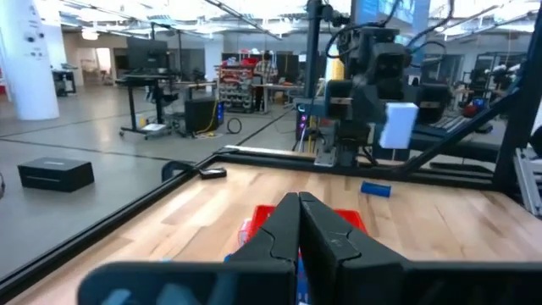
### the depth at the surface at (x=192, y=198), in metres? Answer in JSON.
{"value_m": 0.56}

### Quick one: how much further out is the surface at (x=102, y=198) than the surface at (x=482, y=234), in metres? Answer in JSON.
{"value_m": 1.84}

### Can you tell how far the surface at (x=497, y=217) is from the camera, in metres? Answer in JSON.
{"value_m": 0.52}

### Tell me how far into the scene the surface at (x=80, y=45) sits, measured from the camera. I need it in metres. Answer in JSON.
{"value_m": 5.06}

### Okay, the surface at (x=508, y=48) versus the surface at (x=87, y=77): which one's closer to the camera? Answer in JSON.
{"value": "surface at (x=508, y=48)"}

